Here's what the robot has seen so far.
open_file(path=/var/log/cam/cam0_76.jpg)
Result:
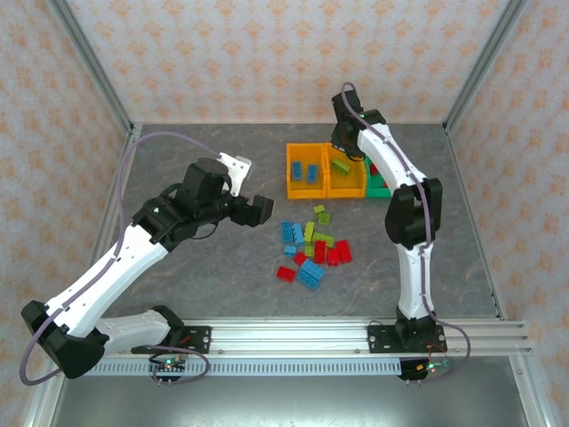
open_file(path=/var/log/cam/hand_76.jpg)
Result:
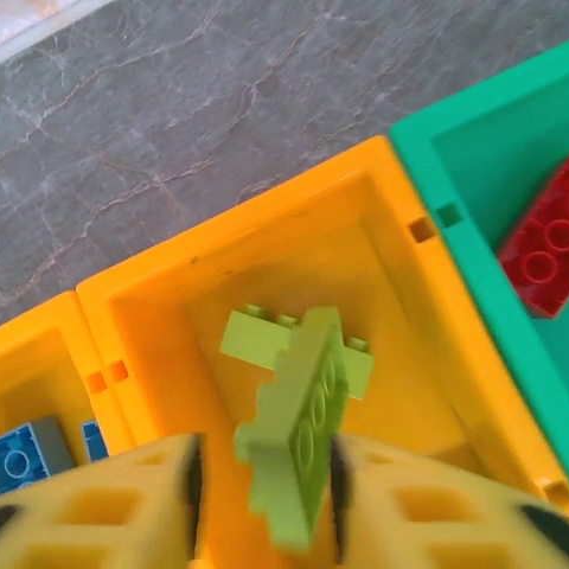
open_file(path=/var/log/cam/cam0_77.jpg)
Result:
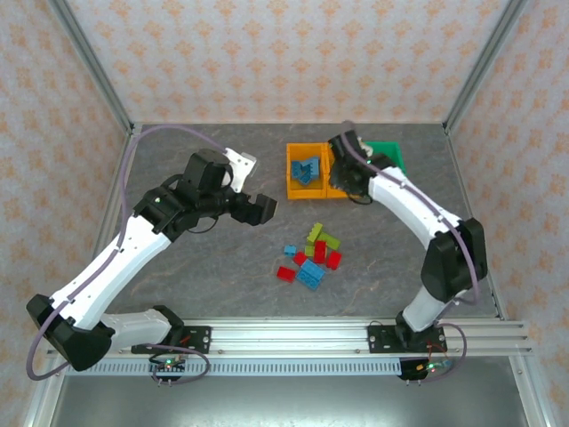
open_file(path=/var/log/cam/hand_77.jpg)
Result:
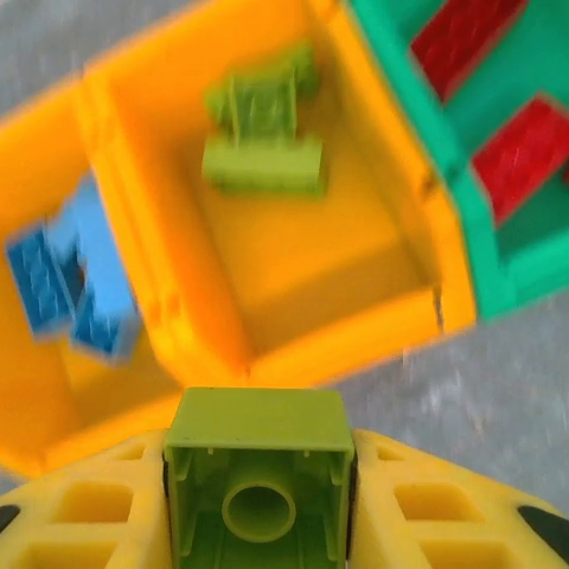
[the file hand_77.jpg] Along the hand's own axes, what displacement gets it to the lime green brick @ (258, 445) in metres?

0.001 m left, 0.013 m up and 0.010 m back

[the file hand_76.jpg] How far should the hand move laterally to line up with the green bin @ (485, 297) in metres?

0.067 m right

